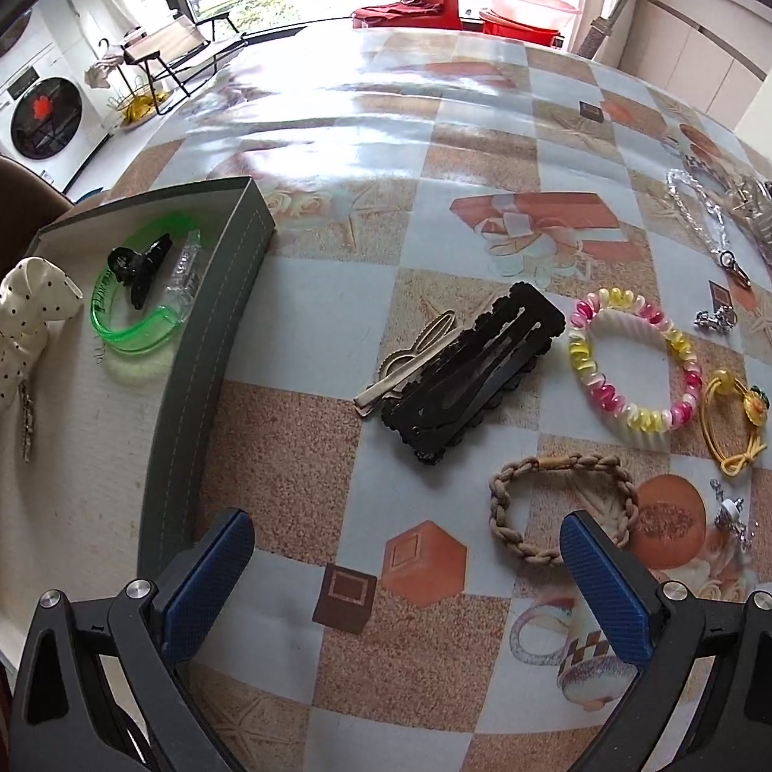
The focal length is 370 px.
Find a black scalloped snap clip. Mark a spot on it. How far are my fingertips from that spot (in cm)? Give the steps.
Where the fingertips would meet: pixel (404, 501), depth ≈ 13.1 cm
Black scalloped snap clip: pixel (488, 360), depth ≈ 13.5 cm
Ahead = object depth − fingertip depth = 13.5 − 13.1 = 0.4 cm
Right of the fingertips ≈ 3.2 cm
Down from the fingertips ≈ -5.2 cm
Distance = √(ahead² + right² + down²) = √(0.4² + 3.2² + (-5.2)²) = 6.1 cm
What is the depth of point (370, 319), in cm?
14.7
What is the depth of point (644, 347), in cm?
14.1
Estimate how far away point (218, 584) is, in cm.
8.0
